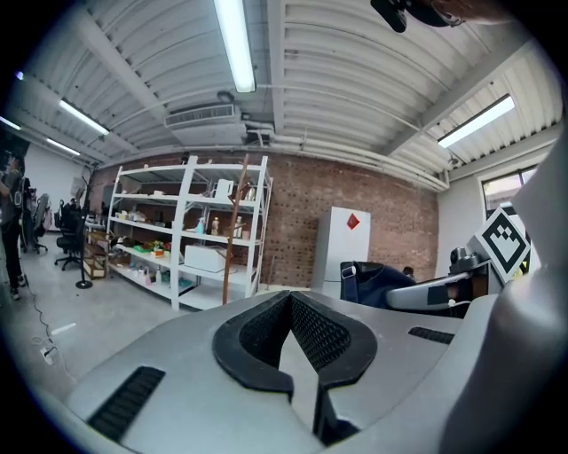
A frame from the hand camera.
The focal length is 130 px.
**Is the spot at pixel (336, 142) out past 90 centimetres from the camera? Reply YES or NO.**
YES

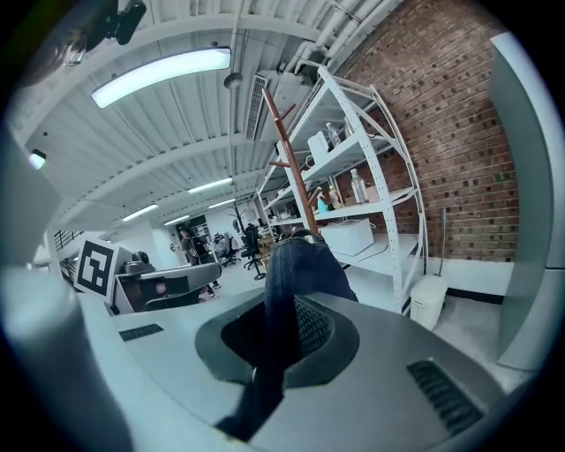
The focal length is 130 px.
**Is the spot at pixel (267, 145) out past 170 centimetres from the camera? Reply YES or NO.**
YES

